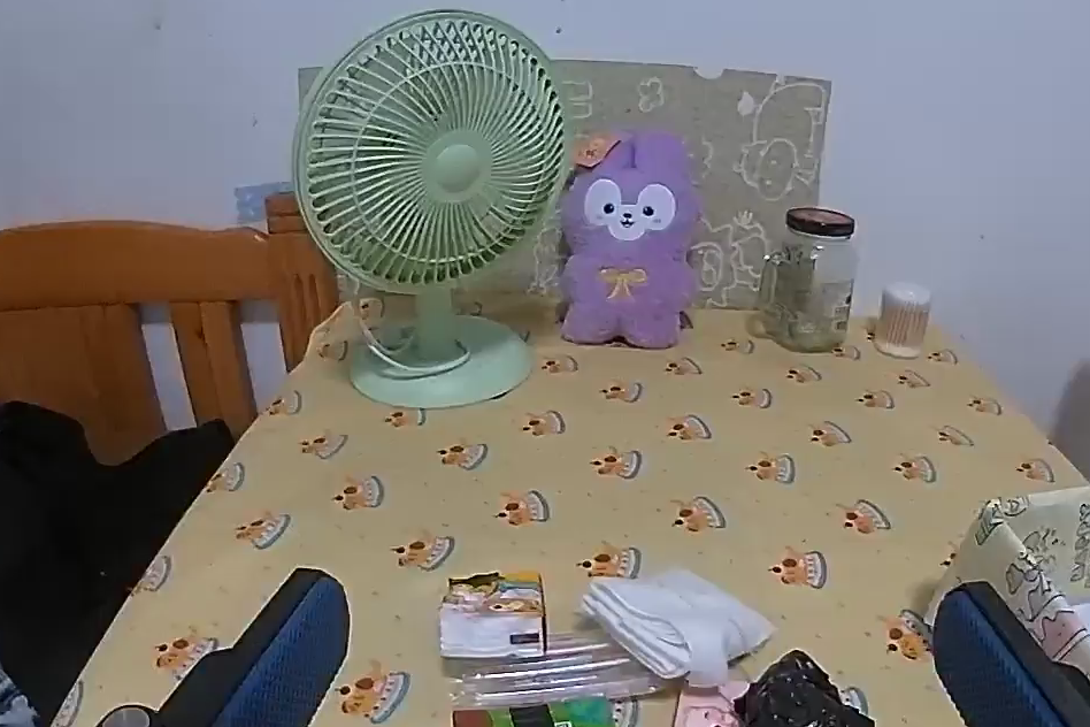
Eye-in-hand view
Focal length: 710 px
Left or right: which direction should I push the swab tub at pixel [900, 315] to close its gap with the photo's centre line?
=> left
Rotate this picture by 180°. Which side is the green desk fan on relative to the purple plush, right or left?
=> right
If a detector's box slid from the green desk fan onto the purple plush by mistake, did it slide right or left?
=> right
Rebuilding this photo as paper cutout layers, should the green desk fan be placed behind the purple plush?
=> no
